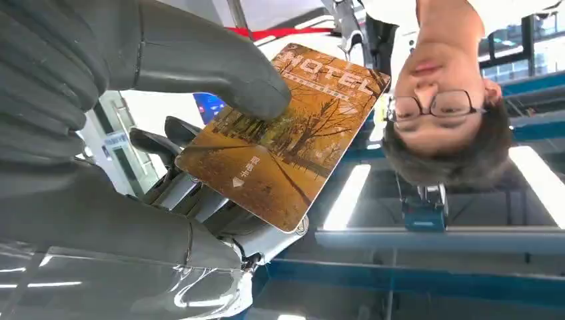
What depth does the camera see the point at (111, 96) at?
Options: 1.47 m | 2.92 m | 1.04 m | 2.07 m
2.92 m
